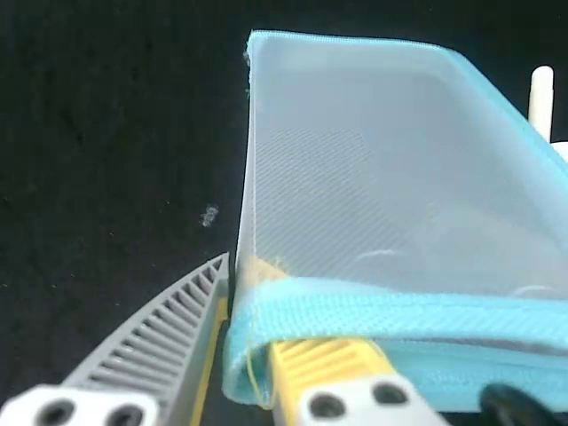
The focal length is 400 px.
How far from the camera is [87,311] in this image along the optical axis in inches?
10.31

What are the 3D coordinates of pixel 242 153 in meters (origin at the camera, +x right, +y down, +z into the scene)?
(-0.020, -0.034, 0.258)

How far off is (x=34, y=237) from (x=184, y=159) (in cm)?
11.0

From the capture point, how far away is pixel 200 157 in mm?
259

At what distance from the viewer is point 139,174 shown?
26.0 centimetres

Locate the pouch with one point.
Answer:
[374, 177]

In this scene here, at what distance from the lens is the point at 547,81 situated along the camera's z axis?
250mm

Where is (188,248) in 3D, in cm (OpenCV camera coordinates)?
(-5.5, 2.6, 25.9)

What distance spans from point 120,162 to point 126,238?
1.92 inches

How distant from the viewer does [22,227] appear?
26.3cm

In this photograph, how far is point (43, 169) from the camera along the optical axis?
26.3cm

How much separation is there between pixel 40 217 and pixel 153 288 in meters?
0.087

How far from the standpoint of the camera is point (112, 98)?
261 millimetres

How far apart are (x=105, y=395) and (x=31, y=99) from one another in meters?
0.251

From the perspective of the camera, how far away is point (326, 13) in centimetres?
25.6
